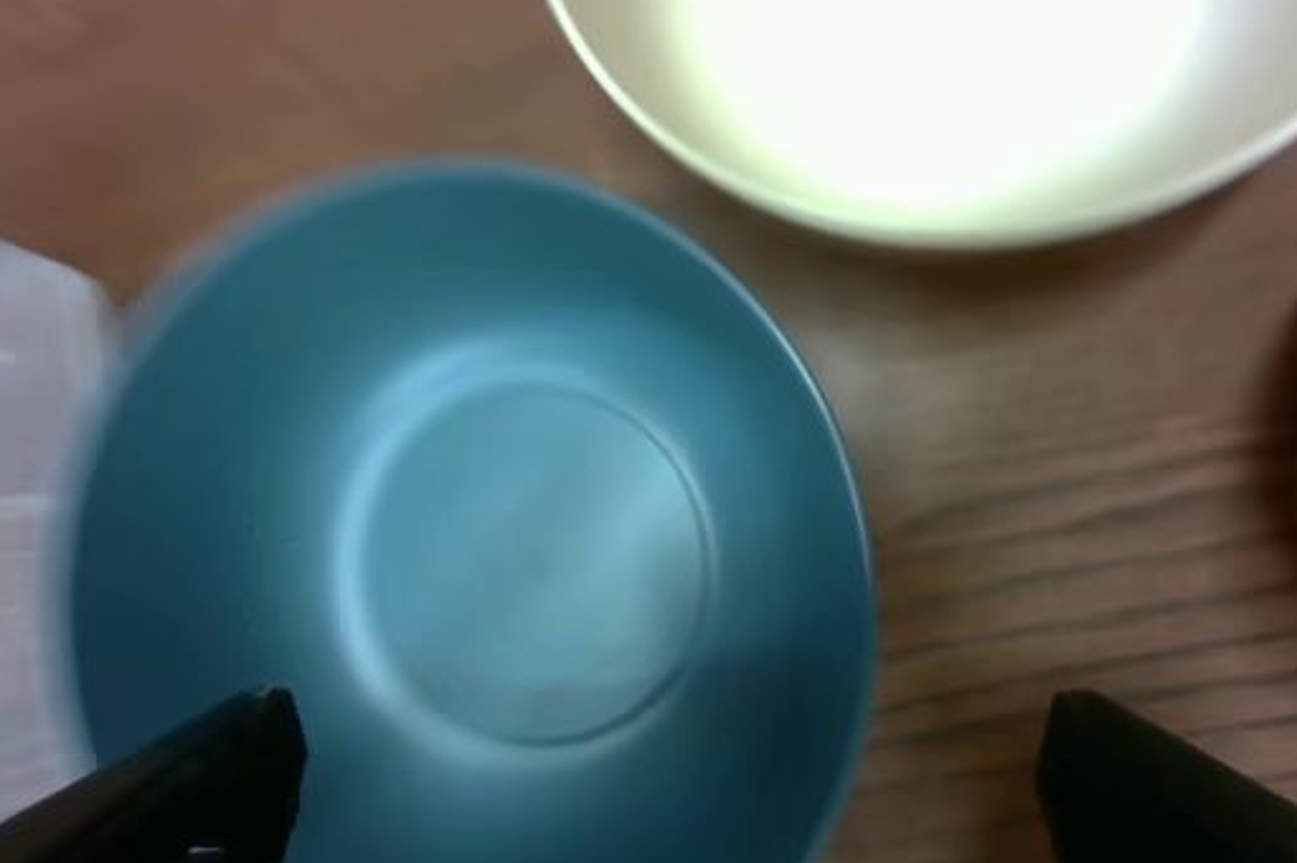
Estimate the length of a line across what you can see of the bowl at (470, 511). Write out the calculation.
Real size ≈ 16.4 cm
Edge pixels: (61, 531), (863, 526)
Size in pixels = √((863 − 61)² + (531 − 526)²) = 802 px
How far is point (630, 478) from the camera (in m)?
0.215
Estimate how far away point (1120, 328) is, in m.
0.193
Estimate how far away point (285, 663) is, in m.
0.207
